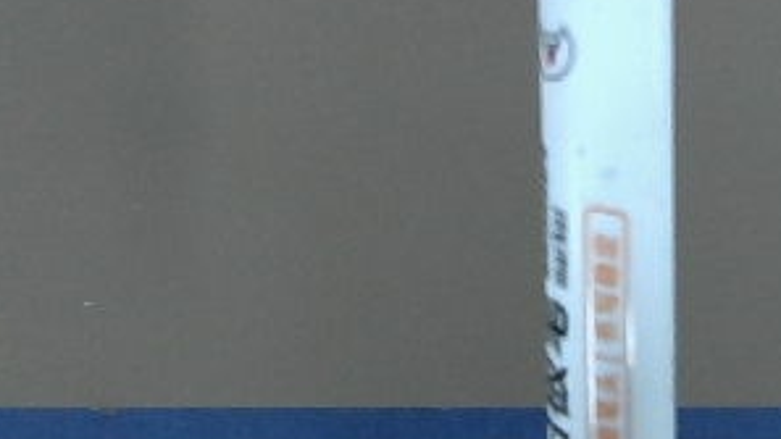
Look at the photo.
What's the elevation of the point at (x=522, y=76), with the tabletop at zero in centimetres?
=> Approx. 0.0 cm.
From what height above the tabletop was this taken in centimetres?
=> Approx. 31.5 cm.
